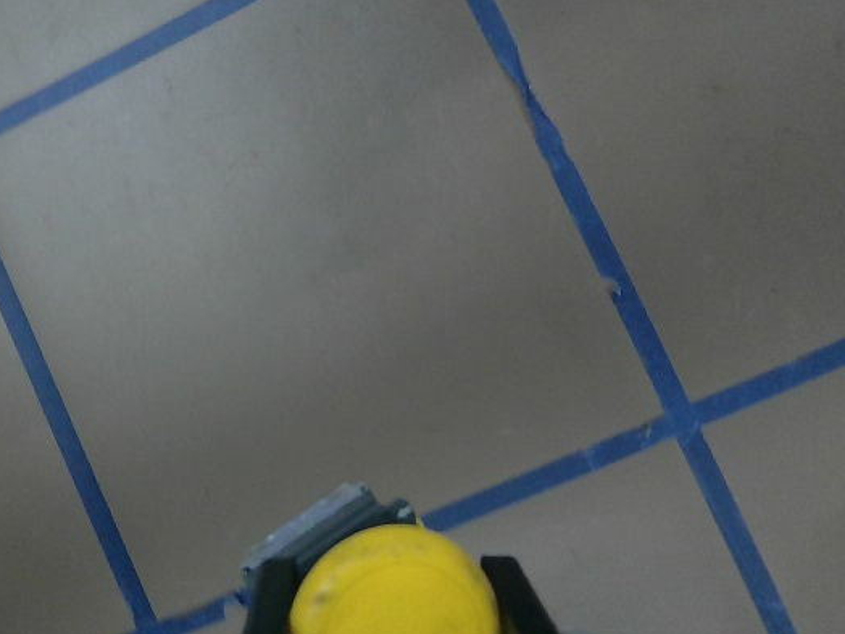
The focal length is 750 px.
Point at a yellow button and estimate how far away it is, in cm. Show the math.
Position in the image: (395, 631)
Edges: (291, 623), (497, 623)
Span in pixels = 497 - 291 = 206 px
True span ≈ 3.7 cm
Depth = focal length × true span / span in pixels = 750 × 3.7 / 206 = 13.5 cm
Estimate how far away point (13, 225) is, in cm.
33.6
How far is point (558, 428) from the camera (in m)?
0.304
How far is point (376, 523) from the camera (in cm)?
28.1
